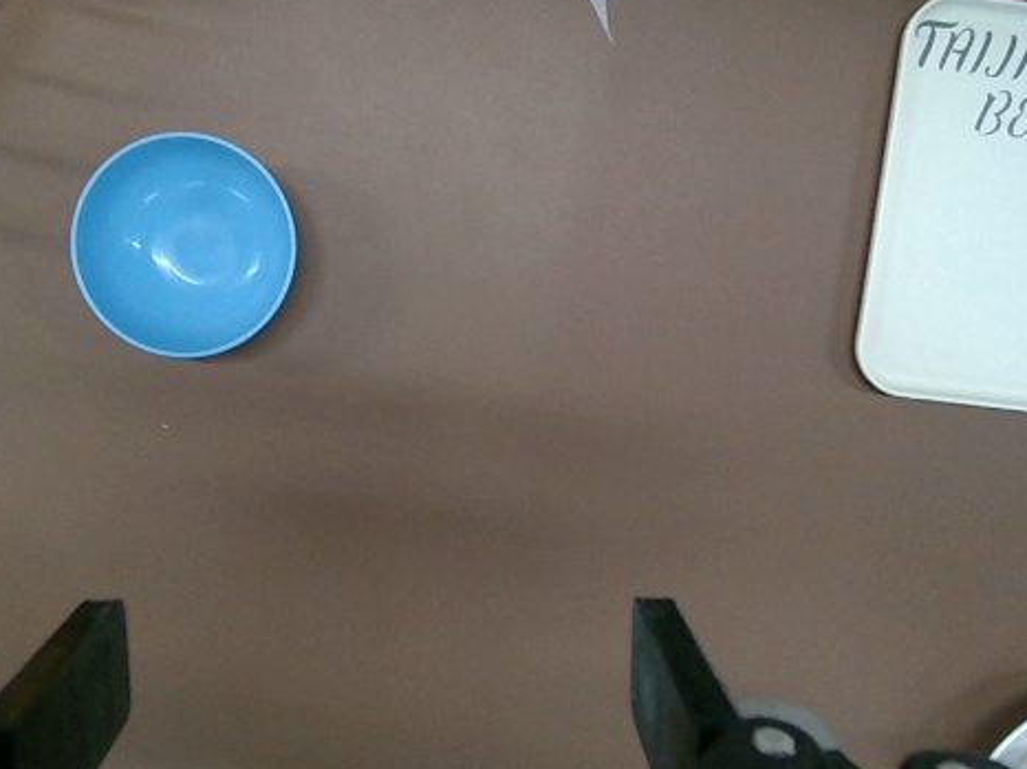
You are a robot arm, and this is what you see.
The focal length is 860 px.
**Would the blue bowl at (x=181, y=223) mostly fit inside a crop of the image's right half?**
no

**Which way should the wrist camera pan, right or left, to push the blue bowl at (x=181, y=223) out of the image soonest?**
right

